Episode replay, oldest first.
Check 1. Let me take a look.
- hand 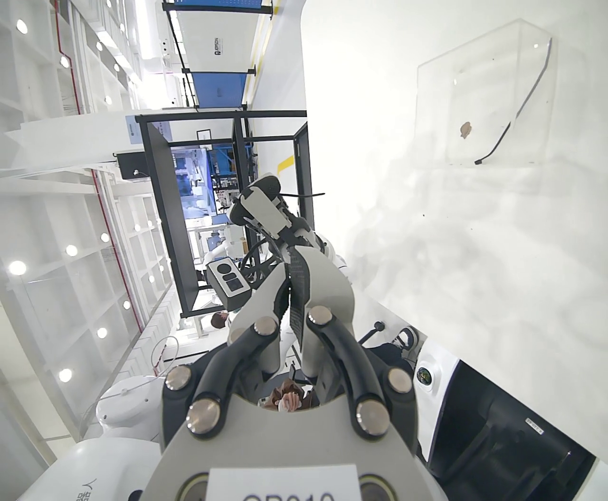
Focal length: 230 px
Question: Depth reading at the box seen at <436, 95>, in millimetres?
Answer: 232 mm

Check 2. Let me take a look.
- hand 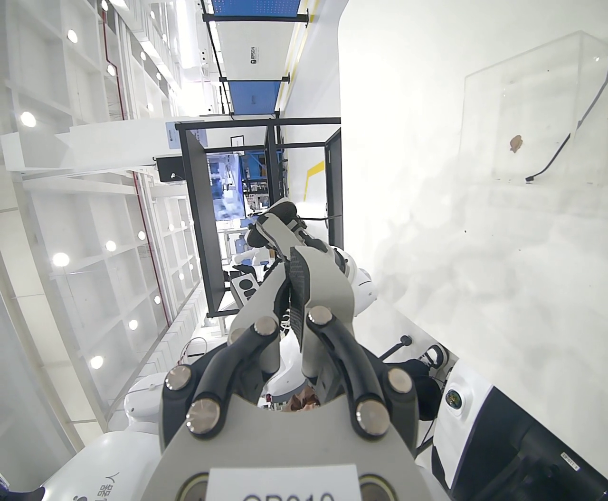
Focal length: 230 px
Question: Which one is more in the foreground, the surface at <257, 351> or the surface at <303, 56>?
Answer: the surface at <257, 351>

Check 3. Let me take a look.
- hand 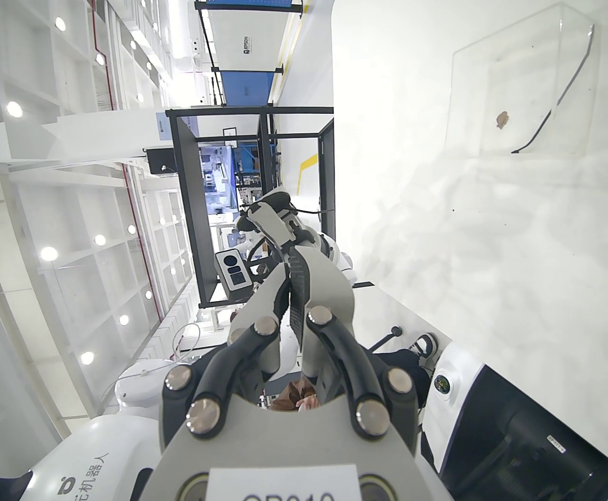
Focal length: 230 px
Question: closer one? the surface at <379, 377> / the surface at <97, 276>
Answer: the surface at <379, 377>

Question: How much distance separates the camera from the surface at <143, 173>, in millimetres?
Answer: 4200 mm

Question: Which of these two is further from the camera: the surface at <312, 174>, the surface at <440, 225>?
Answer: the surface at <312, 174>

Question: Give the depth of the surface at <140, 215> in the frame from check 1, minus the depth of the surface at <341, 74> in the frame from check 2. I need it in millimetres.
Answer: 4276 mm

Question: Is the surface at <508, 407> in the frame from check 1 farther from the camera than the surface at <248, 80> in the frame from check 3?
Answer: no

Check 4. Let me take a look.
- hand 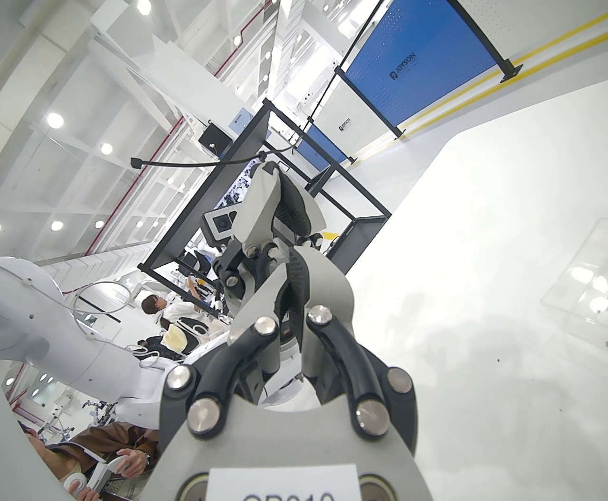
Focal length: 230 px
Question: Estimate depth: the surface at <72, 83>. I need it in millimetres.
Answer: 2220 mm

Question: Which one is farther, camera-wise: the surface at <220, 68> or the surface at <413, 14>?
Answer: the surface at <220, 68>

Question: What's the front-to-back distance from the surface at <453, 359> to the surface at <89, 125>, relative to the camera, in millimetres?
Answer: 2526 mm

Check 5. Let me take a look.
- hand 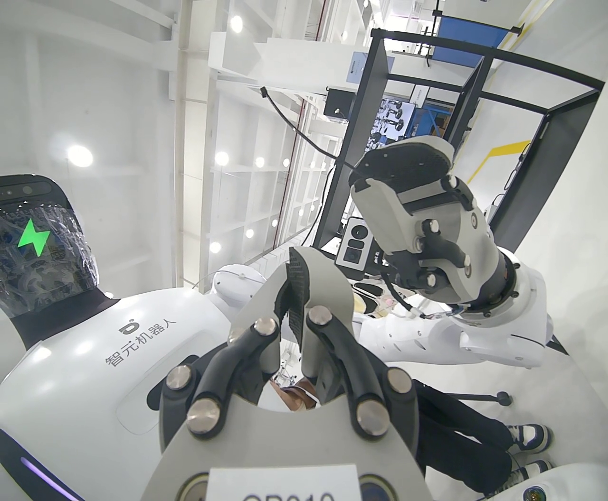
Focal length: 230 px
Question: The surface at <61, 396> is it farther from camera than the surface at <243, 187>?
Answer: no

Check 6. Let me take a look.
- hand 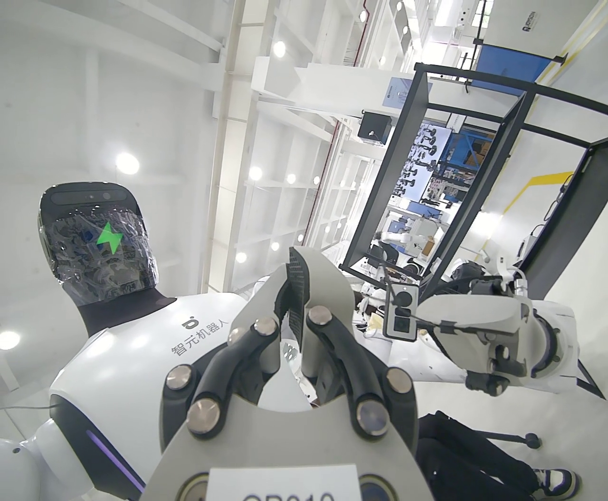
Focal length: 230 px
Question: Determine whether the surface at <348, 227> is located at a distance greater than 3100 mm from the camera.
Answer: yes

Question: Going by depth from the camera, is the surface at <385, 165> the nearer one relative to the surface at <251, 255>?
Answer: yes

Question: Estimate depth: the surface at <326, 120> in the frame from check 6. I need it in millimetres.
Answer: 4370 mm

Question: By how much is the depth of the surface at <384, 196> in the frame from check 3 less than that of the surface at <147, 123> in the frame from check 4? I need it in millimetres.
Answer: 3241 mm

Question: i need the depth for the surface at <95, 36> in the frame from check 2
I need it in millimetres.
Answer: 2972 mm

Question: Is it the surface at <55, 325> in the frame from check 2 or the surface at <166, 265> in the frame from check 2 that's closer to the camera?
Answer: the surface at <55, 325> in the frame from check 2

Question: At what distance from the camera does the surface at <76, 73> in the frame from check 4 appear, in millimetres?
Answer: 2187 mm

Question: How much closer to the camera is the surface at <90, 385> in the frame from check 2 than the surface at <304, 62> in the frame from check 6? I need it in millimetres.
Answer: 501 mm

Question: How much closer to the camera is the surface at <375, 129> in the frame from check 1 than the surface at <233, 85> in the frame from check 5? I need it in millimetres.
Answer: 2739 mm

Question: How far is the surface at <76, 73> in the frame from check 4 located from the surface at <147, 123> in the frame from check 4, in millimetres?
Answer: 1463 mm

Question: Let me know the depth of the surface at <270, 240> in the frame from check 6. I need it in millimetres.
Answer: 4717 mm

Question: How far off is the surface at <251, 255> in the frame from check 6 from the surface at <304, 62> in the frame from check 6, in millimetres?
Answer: 3319 mm

